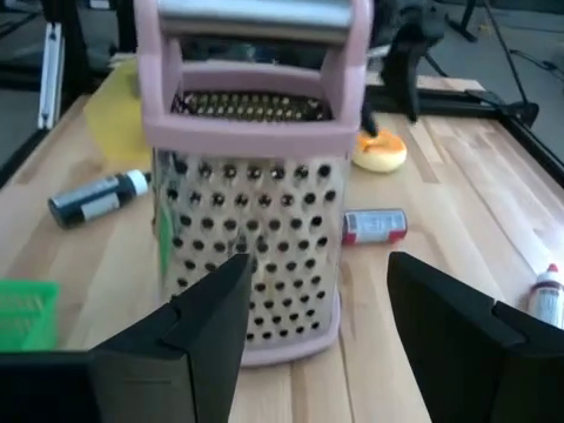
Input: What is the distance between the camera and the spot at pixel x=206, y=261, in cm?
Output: 23.3 cm.
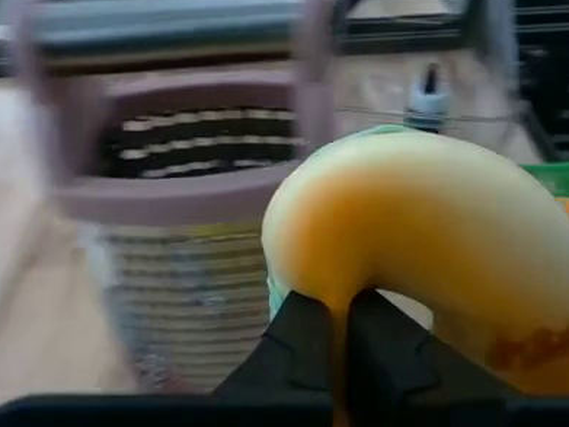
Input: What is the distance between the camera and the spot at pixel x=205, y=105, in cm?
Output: 22.3 cm.
